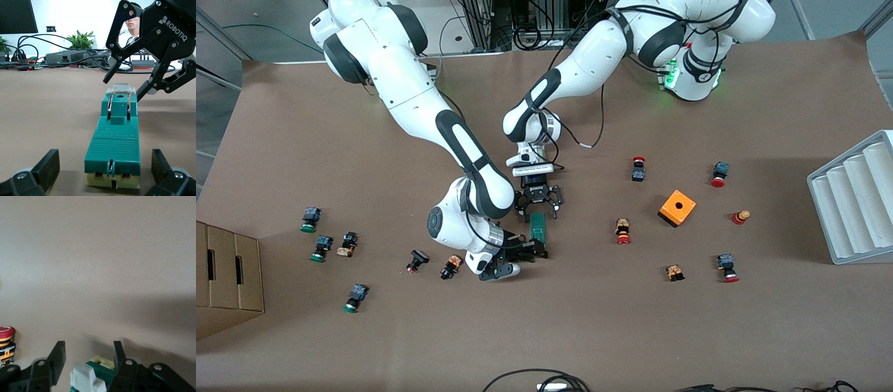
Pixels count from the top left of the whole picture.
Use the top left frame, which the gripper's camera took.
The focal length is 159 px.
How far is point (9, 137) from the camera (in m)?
0.20
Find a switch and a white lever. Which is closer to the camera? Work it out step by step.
Switch: at (114, 142), depth ≈ 14.0 cm
White lever: at (121, 88), depth ≈ 21.8 cm
Compare the depths: 14.0 < 21.8
Answer: switch
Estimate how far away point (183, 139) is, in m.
0.19
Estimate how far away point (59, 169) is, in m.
0.15
